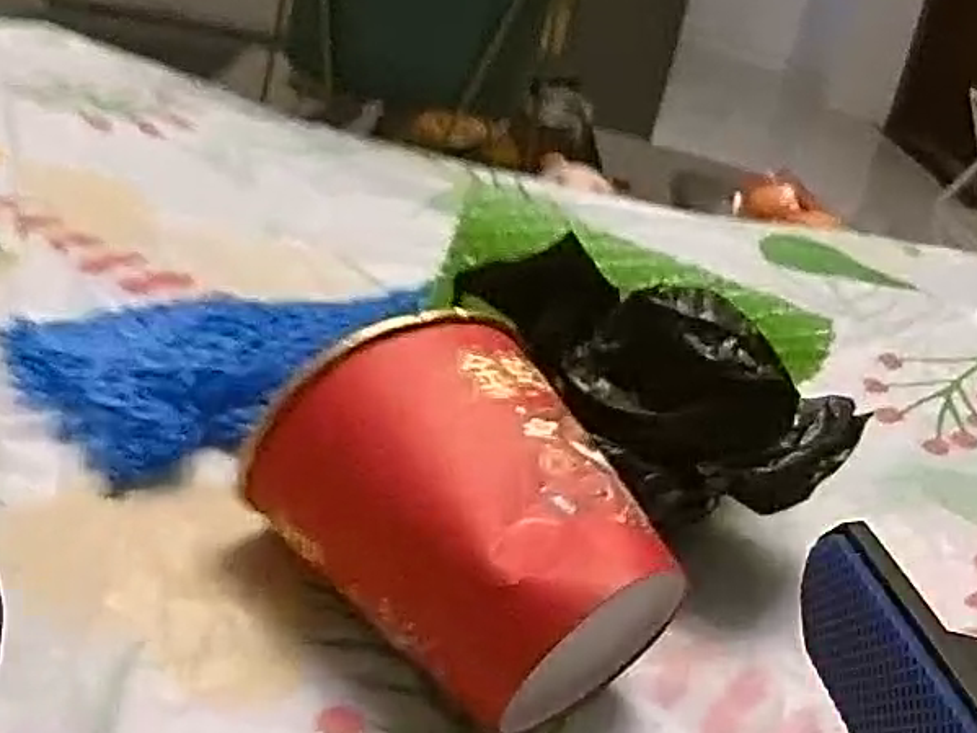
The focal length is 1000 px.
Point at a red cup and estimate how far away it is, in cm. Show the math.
Location: (418, 466)
Edges: (321, 356), (617, 673)
Size in the image = √((617 − 321)² + (673 − 356)²) = 434 px
Real size ≈ 9.4 cm
Depth = focal length × real size / size in the image = 1000 × 9.4 / 434 = 21.7 cm
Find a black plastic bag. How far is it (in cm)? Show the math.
Location: (672, 376)
Edges: (542, 252), (794, 504)
Size in the image = √((794 − 542)² + (504 − 252)²) = 356 px
Real size ≈ 9.4 cm
Depth = focal length × real size / size in the image = 1000 × 9.4 / 356 = 26.4 cm
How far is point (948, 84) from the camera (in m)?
3.65
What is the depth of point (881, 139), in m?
3.77
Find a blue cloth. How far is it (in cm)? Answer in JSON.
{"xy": [137, 390], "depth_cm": 25.2}
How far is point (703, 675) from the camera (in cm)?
22.1
